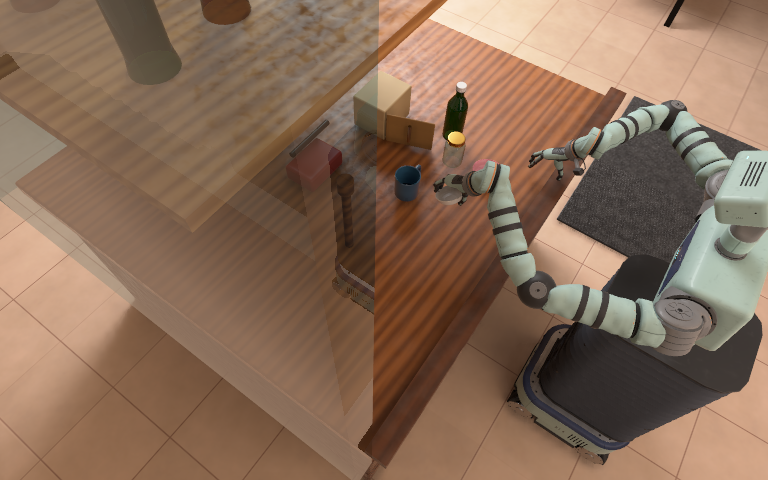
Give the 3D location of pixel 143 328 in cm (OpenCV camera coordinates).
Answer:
(-112.5, 41.4, 234.3)

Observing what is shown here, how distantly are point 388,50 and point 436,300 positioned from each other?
672 mm

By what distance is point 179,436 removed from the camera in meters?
2.093

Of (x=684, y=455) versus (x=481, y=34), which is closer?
(x=684, y=455)

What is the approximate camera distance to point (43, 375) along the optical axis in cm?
221.5

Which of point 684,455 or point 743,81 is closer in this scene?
point 684,455

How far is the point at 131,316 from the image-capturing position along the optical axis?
2.373 meters

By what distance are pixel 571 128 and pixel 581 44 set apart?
216.5 cm

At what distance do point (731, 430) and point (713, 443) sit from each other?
11.1 cm

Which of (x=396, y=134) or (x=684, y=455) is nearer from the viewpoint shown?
(x=396, y=134)

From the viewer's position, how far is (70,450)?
2.055 m

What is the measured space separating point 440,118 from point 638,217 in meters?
1.549

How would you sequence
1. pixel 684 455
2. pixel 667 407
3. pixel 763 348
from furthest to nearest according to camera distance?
pixel 763 348
pixel 684 455
pixel 667 407

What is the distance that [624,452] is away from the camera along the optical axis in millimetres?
2100

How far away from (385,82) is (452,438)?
57.55 inches

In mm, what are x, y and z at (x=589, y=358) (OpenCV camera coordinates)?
(650, 375, 1585)

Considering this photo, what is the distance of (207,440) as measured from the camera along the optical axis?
82.19 inches

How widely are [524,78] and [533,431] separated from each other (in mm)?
1453

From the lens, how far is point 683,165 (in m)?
2.933

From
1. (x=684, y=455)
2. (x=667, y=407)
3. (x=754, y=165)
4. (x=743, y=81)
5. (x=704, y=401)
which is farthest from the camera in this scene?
(x=743, y=81)

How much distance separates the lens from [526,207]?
62.04 inches

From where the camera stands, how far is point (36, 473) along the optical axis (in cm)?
200.7

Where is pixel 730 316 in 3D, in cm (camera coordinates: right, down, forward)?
(76.1, 16.8, 110.0)
